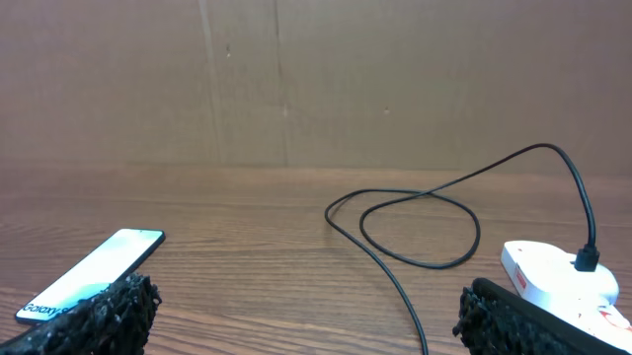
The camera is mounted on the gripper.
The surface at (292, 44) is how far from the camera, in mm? approx. 570 millimeters
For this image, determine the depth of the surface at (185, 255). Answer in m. approx. 0.412 meters
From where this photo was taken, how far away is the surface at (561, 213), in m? approx. 0.456 meters
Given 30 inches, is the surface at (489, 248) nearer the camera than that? yes
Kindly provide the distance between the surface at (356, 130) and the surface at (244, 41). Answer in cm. approx. 26.3 centimeters
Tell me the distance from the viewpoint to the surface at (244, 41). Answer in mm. approx. 582 millimeters
